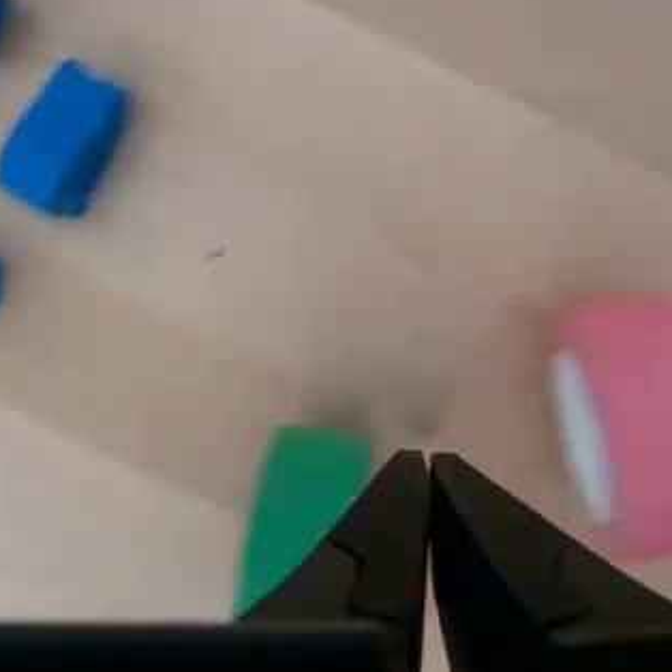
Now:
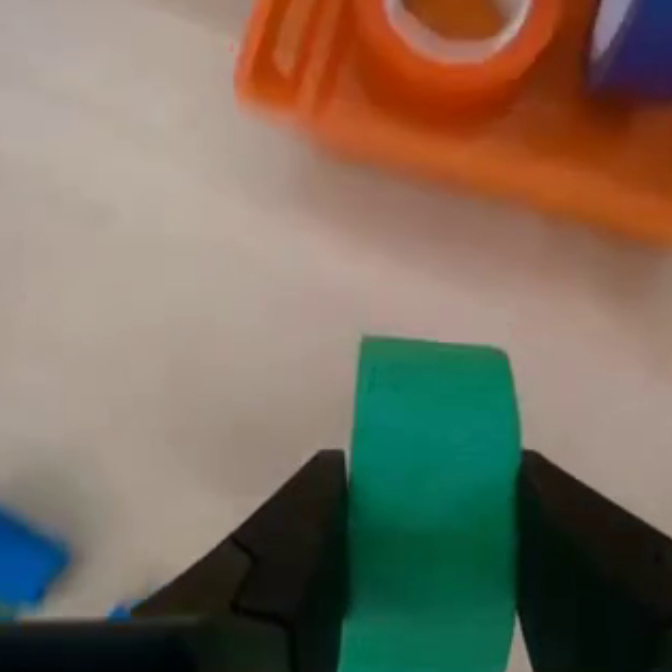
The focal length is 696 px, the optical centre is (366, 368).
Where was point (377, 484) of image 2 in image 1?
moved
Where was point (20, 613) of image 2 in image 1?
out of view
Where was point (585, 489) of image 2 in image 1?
on the gripper
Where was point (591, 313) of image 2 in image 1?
out of view
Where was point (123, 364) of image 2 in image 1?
out of view
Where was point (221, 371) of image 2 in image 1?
out of view
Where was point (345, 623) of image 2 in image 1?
on the gripper
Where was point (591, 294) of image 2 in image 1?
out of view
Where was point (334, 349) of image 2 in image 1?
out of view
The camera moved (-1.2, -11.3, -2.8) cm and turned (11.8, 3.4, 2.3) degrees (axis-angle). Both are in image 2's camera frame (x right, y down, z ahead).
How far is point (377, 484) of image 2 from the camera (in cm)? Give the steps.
Match in image 1: it moved, so can't triangulate
Estimated depth ≈ 9.5 cm
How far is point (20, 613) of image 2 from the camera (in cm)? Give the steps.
Match in image 1: out of view, so can't triangulate
Estimated depth ≈ 22.1 cm
